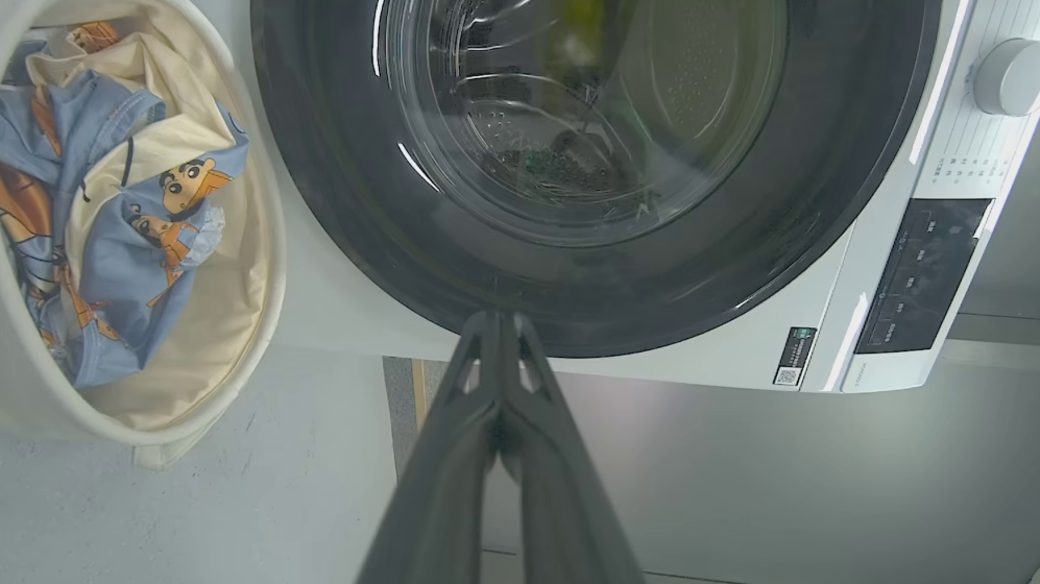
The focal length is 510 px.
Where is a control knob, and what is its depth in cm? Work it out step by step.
Position in the image: (1008, 75)
Edges: (1012, 115), (1023, 39)
Size in the image = √((1023 − 1012)² + (115 − 39)²) = 77 px
Actual size ≈ 5.5 cm
Depth = focal length × actual size / size in the image = 510 × 5.5 / 77 = 36.4 cm
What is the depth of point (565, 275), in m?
0.43
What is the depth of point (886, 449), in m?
1.44
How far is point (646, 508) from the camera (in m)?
1.70
